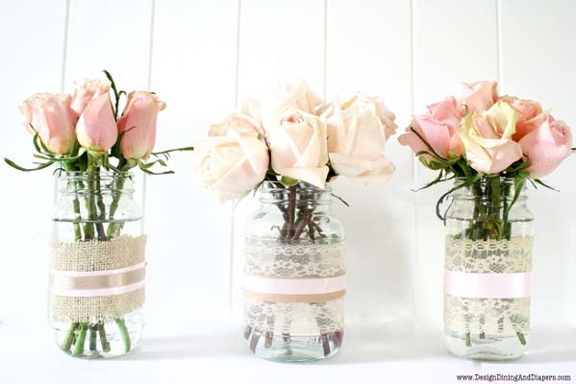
[request] To grasp the white lace wrap located at [493, 307], what opening width is needed in centimeters? Round it. Reply in plain English.
[reply] The white lace wrap located at [493, 307] is approximately 8 cm in width.
[request] Length of the pink satin ribbon located at [294, 285] (longest side) in centimeters? Round it. Reply in plain English.
[reply] Lengthwise, the pink satin ribbon located at [294, 285] comes in at around 9 cm.
[request] Is the glass mason jar located at [98, 263] or the bouquet of pink roses located at [95, 209] the larger object? Reply in plain English.
[reply] In the comparison of the bouquet of pink roses located at [95, 209] and the glass mason jar located at [98, 263], the larger is the bouquet of pink roses.
[request] Planning a pinch grasp on the burlap fabric wrap located at [99, 266]: how wide is it in centimeters? Round it. Reply in plain English.
[reply] To grasp the burlap fabric wrap located at [99, 266], the gripper must open about 10 cm.
